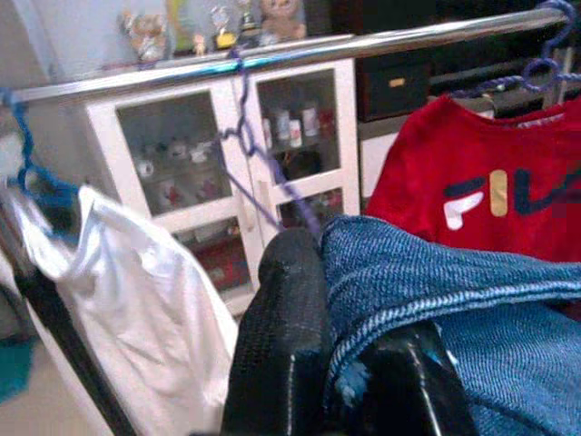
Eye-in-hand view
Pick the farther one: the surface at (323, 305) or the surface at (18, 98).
Probably the surface at (18, 98).

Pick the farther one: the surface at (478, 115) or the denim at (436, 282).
Probably the surface at (478, 115).

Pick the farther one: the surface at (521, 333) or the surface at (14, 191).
Probably the surface at (14, 191).

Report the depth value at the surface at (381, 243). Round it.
3 inches from the camera.

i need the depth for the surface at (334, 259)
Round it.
I'd estimate 3 inches.

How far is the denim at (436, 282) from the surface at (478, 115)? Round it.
They're about 23 inches apart.

